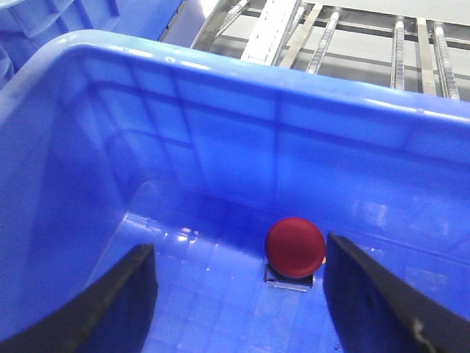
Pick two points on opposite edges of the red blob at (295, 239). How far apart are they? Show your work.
True size ≈ 3.7 cm
Endpoints: (295, 218), (295, 277)
Size in the image = 277 - 218 = 59 px
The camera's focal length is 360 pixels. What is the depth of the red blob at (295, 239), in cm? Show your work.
Distance from the camera = focal length * true size / size in the image = 360 * 3.7 / 59 = 22.6 cm
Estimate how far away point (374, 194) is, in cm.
23.7
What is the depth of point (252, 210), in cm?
31.6
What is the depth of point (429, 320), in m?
0.07
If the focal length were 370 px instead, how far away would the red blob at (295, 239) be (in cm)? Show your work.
Distance from the camera = focal length * true size / size in the image = 370 * 3.7 / 59 = 23.2 cm
